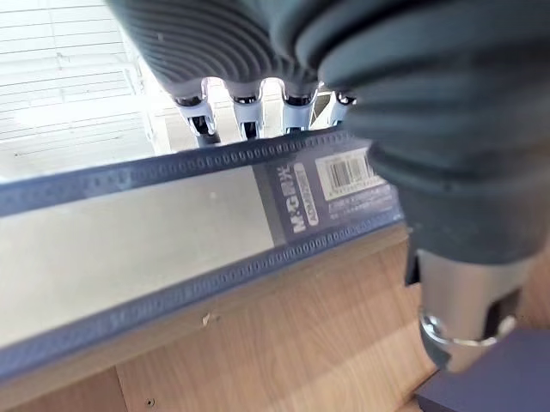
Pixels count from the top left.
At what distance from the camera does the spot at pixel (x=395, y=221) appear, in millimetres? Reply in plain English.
Maybe 124 mm.
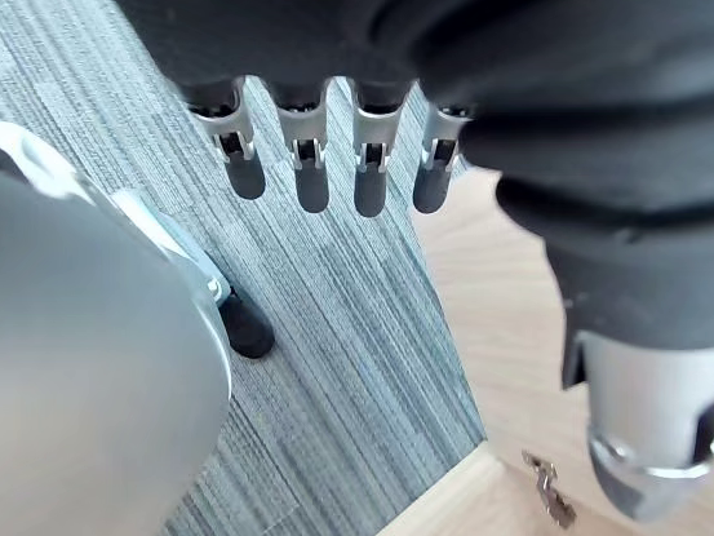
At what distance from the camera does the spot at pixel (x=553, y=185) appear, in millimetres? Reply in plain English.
Maybe 48 mm.
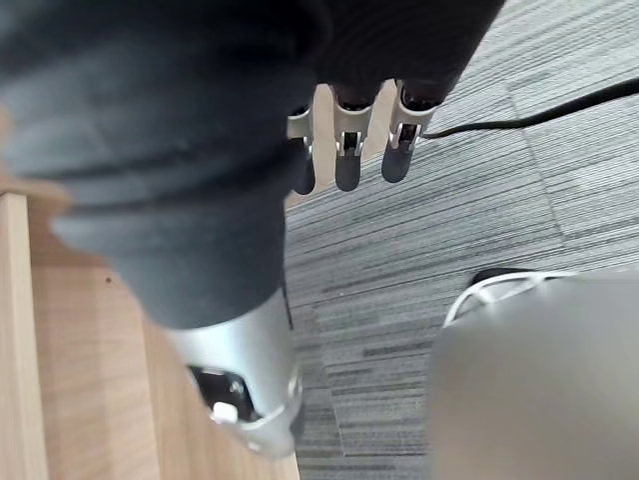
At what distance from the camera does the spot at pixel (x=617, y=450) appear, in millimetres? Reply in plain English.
Maybe 126 mm.
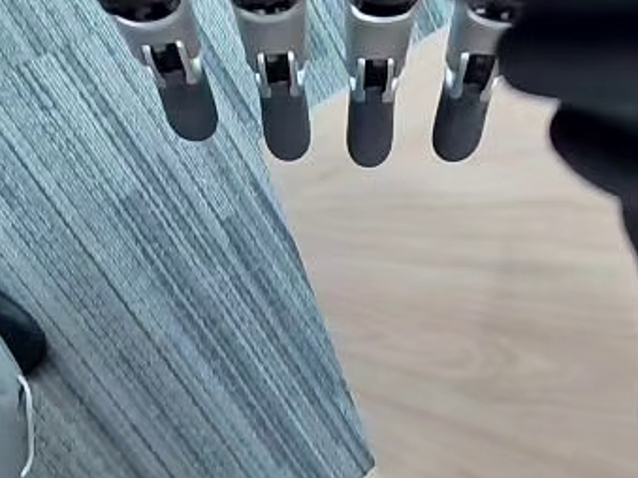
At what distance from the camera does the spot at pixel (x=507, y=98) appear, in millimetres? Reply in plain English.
Maybe 293 mm.
